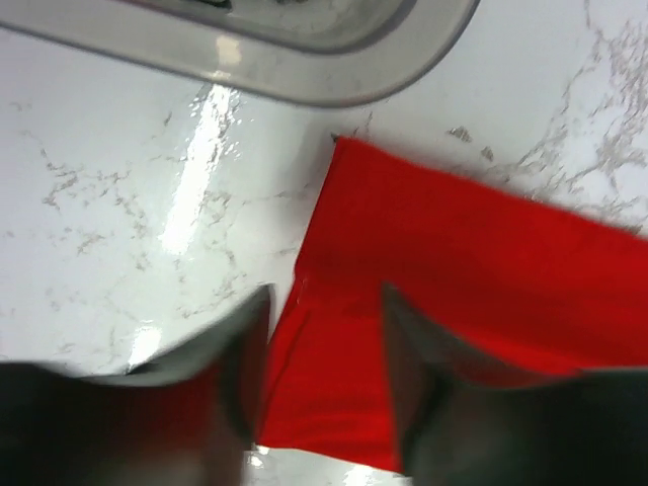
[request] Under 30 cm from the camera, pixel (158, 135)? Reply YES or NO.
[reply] YES.
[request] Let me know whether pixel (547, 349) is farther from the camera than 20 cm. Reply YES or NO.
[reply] YES.
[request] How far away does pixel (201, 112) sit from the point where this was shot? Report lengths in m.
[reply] 0.193 m.
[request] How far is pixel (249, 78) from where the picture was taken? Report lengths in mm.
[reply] 189 mm.
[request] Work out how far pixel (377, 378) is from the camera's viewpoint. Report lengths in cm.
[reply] 27.0 cm.
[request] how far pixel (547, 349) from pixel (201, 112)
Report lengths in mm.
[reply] 260 mm.
